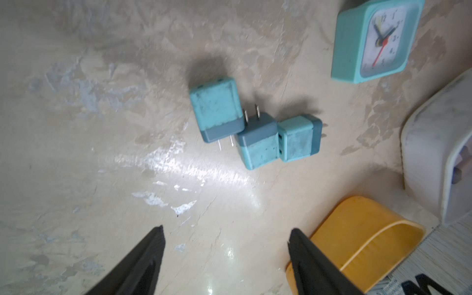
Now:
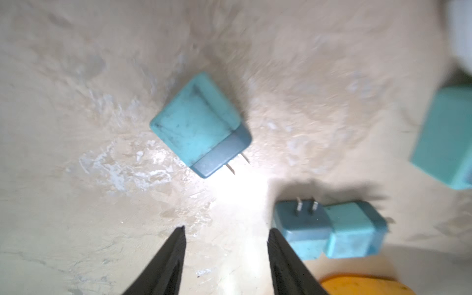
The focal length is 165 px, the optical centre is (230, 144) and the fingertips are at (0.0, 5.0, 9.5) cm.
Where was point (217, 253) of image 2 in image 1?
[194, 184]
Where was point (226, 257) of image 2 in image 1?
[203, 187]
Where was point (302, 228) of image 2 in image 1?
[257, 128]
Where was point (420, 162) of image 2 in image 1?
[336, 73]
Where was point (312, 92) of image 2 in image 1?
[257, 8]
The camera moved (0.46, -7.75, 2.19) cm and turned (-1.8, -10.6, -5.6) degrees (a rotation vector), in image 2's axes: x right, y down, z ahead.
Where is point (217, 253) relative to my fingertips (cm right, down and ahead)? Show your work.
In image 1: (194, 184)
Lens distortion: small
With the camera's turn undone = (194, 184) rotated by (1.8, 10.6, 5.6) degrees = (222, 176)
Disparity in y = 176 - 253 = -77 px
Pixels from centre = 176 - 144 = 32 px
Depth = (focal length · move down - pixels from centre · move ahead) / disparity = (165 · (-7.75) - 32 · 2.19) / (-77) = (-1278.75 - 70.08) / (-77) = -1348.83 / (-77) = 17.5 cm
Right of the camera ≈ -1.4 cm
Down from the camera ≈ 10.9 cm
Offset = (right, down, depth) - fingertips = (-1.4, 10.9, 17.5) - (0.0, 5.0, 9.5) = (-1.4, 5.9, 8.0) cm
Between the fingers? no
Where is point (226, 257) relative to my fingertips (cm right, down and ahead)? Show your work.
In image 1: (203, 187)
Lens distortion: small
With the camera's turn undone = (203, 187) rotated by (1.8, 10.6, 5.6) degrees = (230, 180)
Disparity in y = 180 - 257 = -77 px
Pixels from centre = 180 - 144 = 36 px
Depth = (focal length · move down - pixels from centre · move ahead) / disparity = (165 · (-7.75) - 36 · 2.19) / (-77) = (-1278.75 - 78.84) / (-77) = -1357.59 / (-77) = 17.6 cm
Right of the camera ≈ -0.4 cm
Down from the camera ≈ 11.2 cm
Offset = (right, down, depth) - fingertips = (-0.4, 11.2, 17.6) - (0.0, 5.0, 9.5) = (-0.4, 6.2, 8.1) cm
Between the fingers? no
